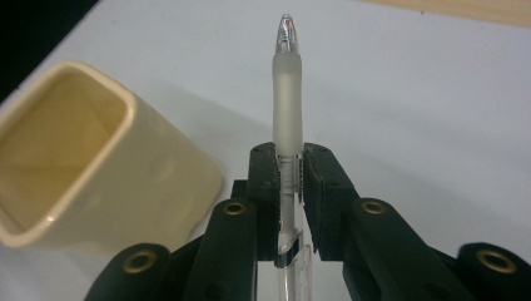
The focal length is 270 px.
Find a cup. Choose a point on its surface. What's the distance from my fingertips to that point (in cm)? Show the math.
Where the fingertips would meet: pixel (286, 166), depth ~ 11.2 cm
Cup: pixel (112, 182), depth ~ 12.1 cm
Forward = object depth - fingertip depth = 12.1 - 11.2 = 0.9 cm
Right of the fingertips ~ -7.7 cm
Down from the fingertips ~ 0.8 cm
Total distance = sqrt(forward**2 + right**2 + down**2) = sqrt(0.9**2 + (-7.7)**2 + 0.8**2) = 7.8 cm
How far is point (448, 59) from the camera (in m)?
0.205
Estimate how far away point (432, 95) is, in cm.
19.7
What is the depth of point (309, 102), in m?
0.224
